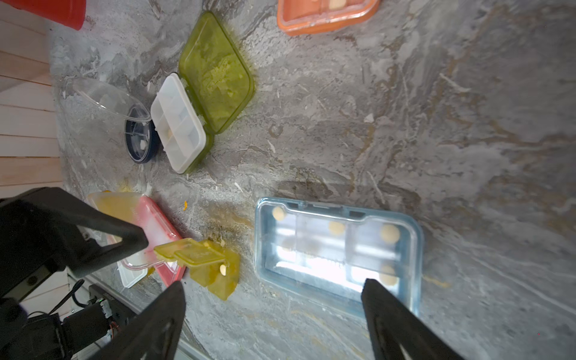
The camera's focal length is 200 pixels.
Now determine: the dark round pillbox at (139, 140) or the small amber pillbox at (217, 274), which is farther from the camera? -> the dark round pillbox
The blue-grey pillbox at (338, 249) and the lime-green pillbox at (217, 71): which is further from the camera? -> the lime-green pillbox
